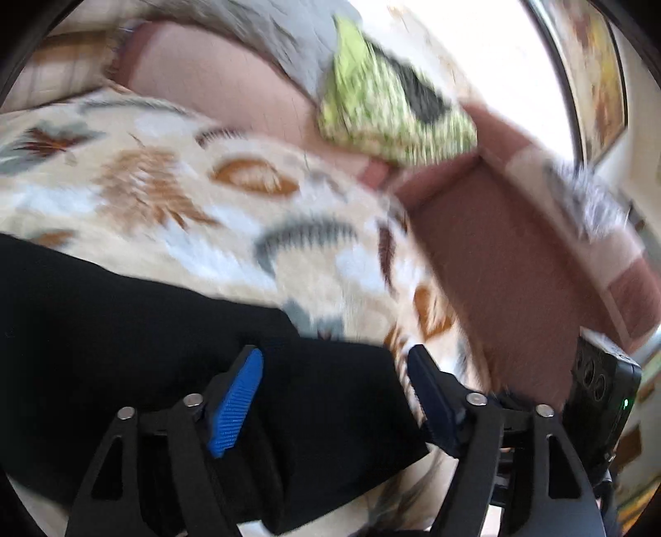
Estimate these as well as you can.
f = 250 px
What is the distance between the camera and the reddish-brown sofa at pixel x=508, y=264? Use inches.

21.4

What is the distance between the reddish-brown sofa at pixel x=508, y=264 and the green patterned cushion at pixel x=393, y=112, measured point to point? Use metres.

0.464

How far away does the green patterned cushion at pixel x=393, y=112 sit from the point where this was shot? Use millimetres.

406

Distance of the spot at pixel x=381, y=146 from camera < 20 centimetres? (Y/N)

N

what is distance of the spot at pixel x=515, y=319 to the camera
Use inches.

19.5

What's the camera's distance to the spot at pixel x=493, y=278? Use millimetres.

567

